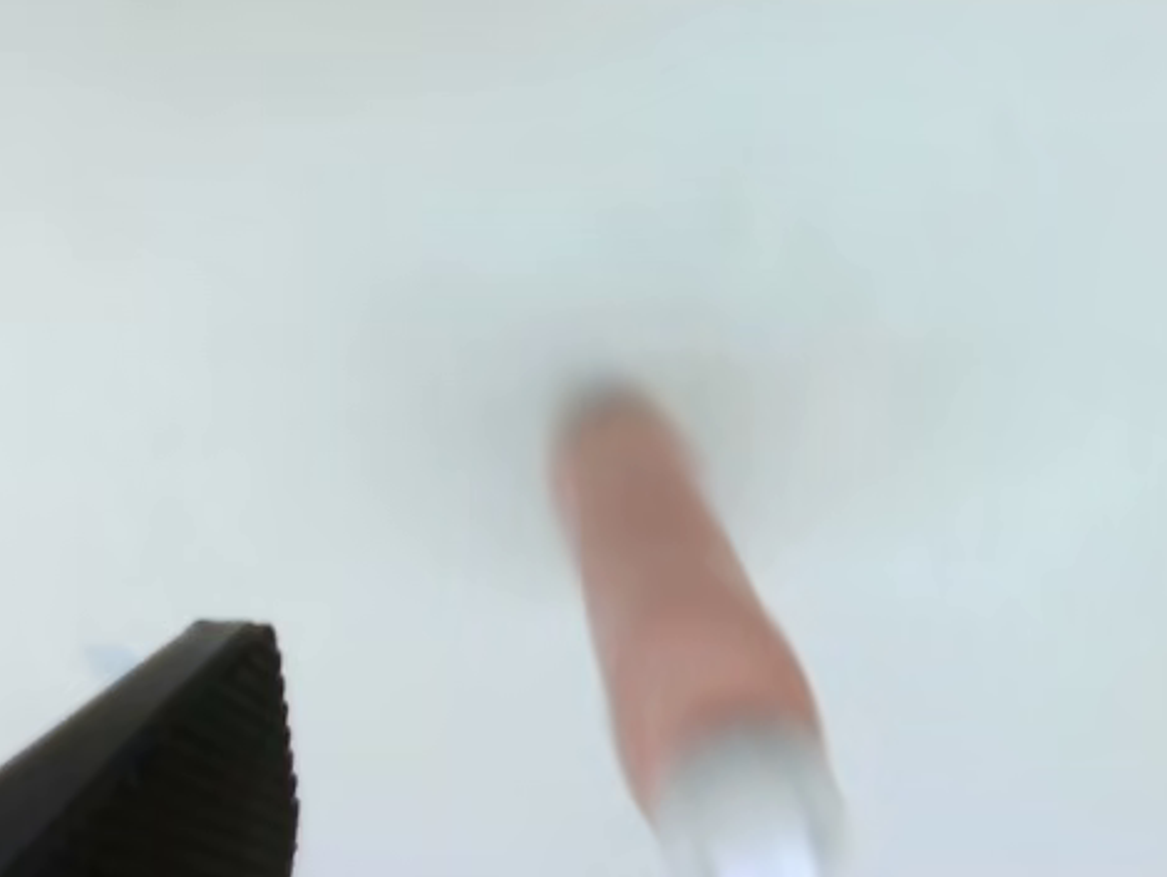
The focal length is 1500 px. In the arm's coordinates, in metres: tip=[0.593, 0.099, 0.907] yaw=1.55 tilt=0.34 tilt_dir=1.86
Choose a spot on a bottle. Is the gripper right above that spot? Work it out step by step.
Bottle: at (726, 781)
Going straight down, the gripper lands at: (462, 191)
Gap right in the image ≈ 0.014 m
Gap up in the image ≈ -0.059 m
Image right, in the arm's axes = (cos(yaw), sin(yaw)) = (cos(1.55), sin(1.55)) = (0.021, 1.000)
Image up, in the arm's axes = (-sin(yaw), cos(yaw)) = (-1.000, 0.021)
Move = gap right × image right + gap up × image up = 0.014 × (0.021, 1.000) + (-0.059) × (-1.000, 0.021) = (0.059, 0.013) m
New position = tip + move = (0.593, 0.099) + (0.059, 0.013) = (0.652, 0.112) m
Distance to move = √(0.059² + 0.013²) = 0.060 m
Lined up (within 0.02 m)? 0.060 ≥ 0.02, so no
